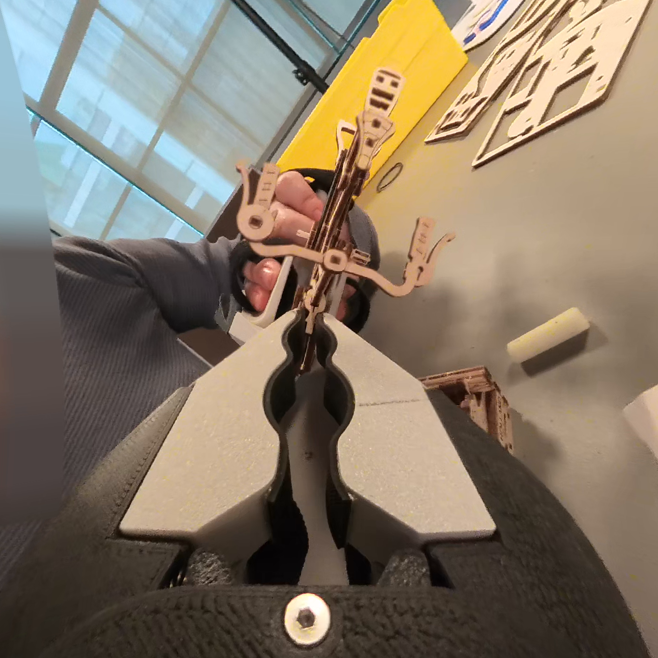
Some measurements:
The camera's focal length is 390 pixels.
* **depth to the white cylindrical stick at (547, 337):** 0.149 m
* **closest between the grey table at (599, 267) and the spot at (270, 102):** the grey table at (599, 267)
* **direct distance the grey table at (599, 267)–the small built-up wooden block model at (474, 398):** 0.075 m
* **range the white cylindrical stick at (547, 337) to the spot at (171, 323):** 0.375 m
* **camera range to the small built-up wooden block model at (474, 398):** 0.141 m
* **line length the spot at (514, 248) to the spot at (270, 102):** 2.875 m
